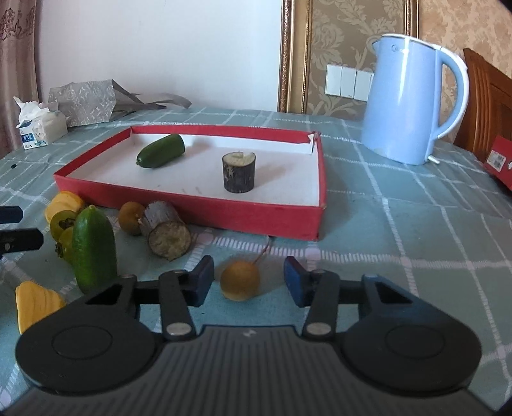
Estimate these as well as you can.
Would the yellow fruit near (240, 276) need a longer hook than the pale blue kettle to pull it in to the camera?
Answer:
no
Which direction, right or left, is a sideways-moving arm going if it passes over the pale blue kettle before the yellow fruit near (240, 276)?
Answer:
left
If a detector's box slid from the yellow fruit near (240, 276) onto the pale blue kettle by mistake, did it slide right or left?
Answer:
right
If the gripper always grabs whichever remaining object is closest to the camera, would it grab the pale blue kettle earlier than the yellow fruit near (240, 276)?
Answer:
no
